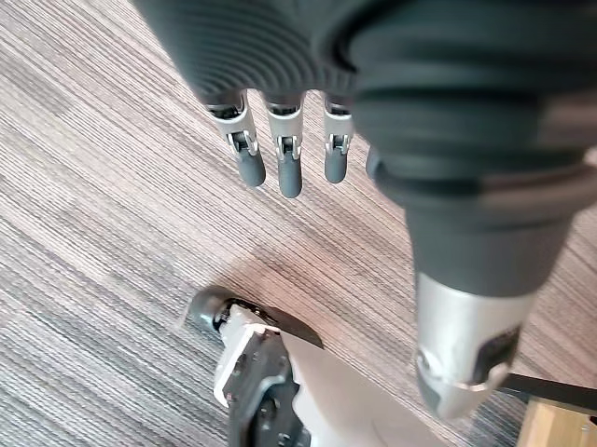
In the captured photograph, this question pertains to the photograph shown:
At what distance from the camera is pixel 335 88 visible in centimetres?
7.2

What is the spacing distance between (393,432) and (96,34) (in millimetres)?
638

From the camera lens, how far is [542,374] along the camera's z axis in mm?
495

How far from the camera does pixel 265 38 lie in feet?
0.205

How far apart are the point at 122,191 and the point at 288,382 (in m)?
0.422

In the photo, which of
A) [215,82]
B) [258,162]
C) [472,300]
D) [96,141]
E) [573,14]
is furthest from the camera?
[96,141]

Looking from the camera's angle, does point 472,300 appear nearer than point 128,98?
Yes

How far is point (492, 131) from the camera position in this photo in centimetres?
4.4

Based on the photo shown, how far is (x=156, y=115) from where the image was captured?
451 mm

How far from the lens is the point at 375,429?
0.328 ft

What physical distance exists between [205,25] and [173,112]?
1.530 feet

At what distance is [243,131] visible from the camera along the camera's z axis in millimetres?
137

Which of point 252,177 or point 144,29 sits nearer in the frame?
point 252,177

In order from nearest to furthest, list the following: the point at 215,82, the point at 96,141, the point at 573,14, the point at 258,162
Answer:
the point at 573,14 → the point at 215,82 → the point at 258,162 → the point at 96,141

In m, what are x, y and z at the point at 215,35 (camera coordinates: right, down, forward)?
(-0.020, -0.044, 0.063)

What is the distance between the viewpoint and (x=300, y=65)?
0.223 ft

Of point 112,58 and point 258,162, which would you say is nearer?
point 258,162

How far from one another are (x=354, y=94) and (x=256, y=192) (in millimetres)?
409

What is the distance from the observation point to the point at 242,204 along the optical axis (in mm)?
450

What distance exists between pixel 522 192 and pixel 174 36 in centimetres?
7.9

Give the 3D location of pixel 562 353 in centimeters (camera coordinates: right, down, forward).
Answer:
(47.1, 22.5, 51.4)

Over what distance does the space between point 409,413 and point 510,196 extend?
11.3cm

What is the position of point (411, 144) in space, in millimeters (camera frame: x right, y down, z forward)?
(19, -16, 50)
